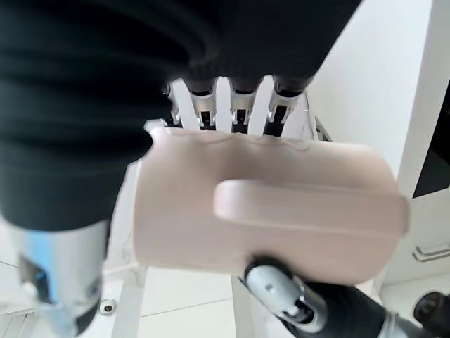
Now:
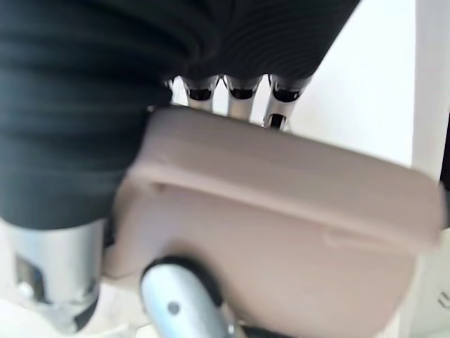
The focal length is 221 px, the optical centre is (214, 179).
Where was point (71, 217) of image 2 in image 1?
on the gripper
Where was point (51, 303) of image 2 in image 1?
on the gripper
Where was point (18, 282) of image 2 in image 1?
on the gripper
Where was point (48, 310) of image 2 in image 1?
on the gripper
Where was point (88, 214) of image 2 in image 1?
on the gripper
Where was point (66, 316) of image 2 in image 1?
on the gripper
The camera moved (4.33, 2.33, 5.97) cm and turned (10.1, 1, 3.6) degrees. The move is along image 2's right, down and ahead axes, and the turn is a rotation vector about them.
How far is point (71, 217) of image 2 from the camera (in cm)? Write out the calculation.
Match in image 1: it moves with the camera, so can't triangulate
Depth by eye ≈ 6.5 cm
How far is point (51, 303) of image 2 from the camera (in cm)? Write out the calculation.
Match in image 1: it moves with the camera, so can't triangulate
Depth by eye ≈ 7.3 cm
